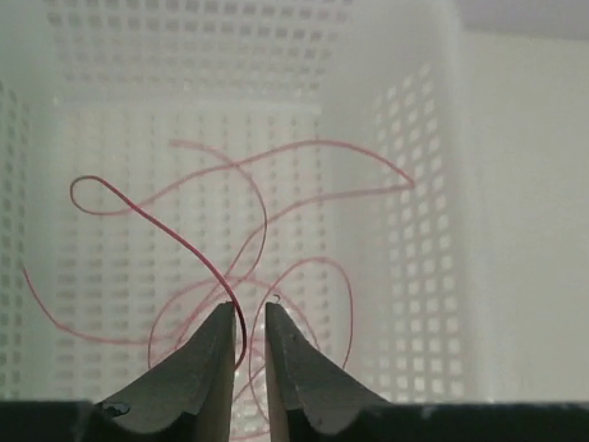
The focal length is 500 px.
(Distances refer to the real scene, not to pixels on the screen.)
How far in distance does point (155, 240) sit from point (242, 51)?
0.428ft

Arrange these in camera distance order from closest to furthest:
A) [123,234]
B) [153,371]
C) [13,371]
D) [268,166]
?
[153,371]
[13,371]
[123,234]
[268,166]

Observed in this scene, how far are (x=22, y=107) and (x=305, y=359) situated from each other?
0.863 feet

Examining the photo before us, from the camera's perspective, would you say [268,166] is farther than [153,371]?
Yes

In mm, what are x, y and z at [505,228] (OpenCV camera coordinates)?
(159, 6, 393)

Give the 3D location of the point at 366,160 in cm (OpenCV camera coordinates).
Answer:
(4.5, -3.8, 32.8)

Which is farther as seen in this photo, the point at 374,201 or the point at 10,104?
the point at 374,201

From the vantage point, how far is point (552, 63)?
1.445 ft

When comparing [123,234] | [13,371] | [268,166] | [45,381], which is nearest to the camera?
[13,371]

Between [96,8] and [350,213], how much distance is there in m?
0.195

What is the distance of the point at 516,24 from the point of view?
40.0 centimetres

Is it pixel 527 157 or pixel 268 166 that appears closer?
pixel 268 166

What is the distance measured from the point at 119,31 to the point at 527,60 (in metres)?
0.326

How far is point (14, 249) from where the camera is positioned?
0.885 feet

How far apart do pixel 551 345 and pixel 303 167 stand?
0.738 feet

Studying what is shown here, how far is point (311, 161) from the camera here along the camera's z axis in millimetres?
358

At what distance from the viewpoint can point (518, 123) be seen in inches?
16.50

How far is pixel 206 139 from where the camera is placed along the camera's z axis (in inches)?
13.58

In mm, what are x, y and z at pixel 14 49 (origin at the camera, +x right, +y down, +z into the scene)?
(-153, -94, 267)

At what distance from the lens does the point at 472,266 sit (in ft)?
0.833

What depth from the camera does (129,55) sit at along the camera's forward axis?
0.305 meters

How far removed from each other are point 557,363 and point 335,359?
173 millimetres

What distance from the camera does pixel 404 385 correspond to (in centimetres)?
28.4
